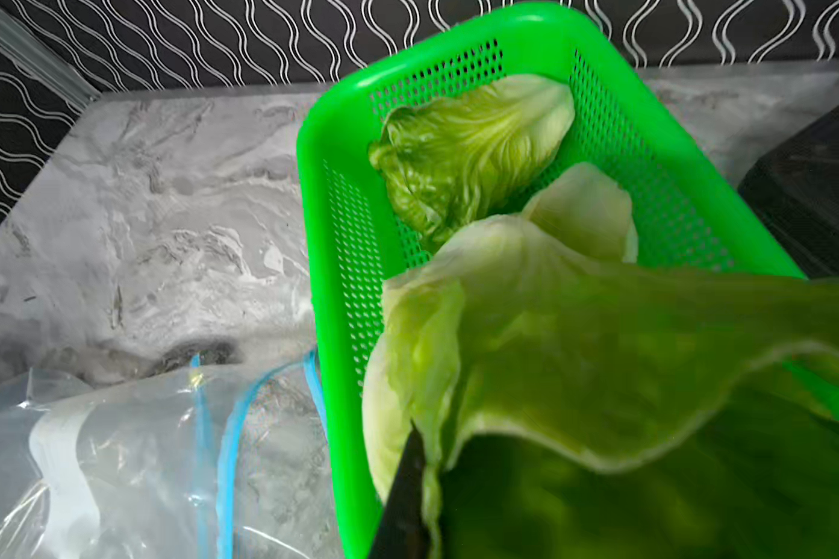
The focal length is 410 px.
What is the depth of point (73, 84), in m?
0.67
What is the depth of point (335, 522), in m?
0.29
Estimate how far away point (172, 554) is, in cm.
30.7
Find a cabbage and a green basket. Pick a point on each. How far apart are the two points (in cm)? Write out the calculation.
Cabbage: pixel (458, 152), depth ≈ 30.3 cm
Green basket: pixel (699, 227), depth ≈ 24.7 cm
Offset in the image plane ≈ 15.5 cm
Depth offset = 30.3 − 24.7 = 5.6 cm
Total distance = √(offset in the image plane² + depth offset²) = √(15.5² + 5.6²) = 16.5 cm
